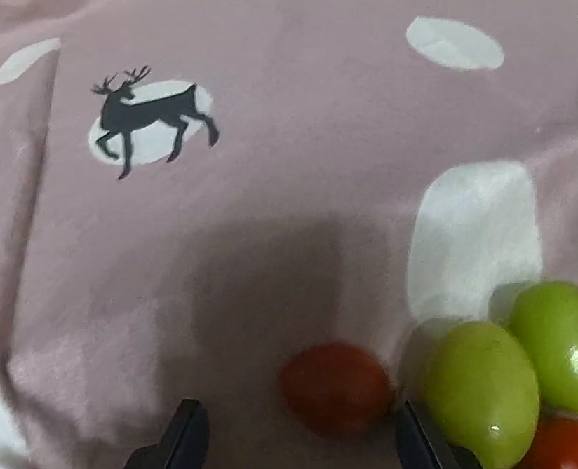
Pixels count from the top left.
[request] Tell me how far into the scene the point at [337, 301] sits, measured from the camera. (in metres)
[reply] 0.132 m from the camera.
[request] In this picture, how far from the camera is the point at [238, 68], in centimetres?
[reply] I'd say 23.9 cm.
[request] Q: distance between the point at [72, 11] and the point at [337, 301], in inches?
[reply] Close to 14.4 in.
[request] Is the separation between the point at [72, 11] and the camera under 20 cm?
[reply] no
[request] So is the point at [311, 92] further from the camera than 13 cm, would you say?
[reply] yes
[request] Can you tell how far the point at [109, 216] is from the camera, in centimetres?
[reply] 17.2 cm.
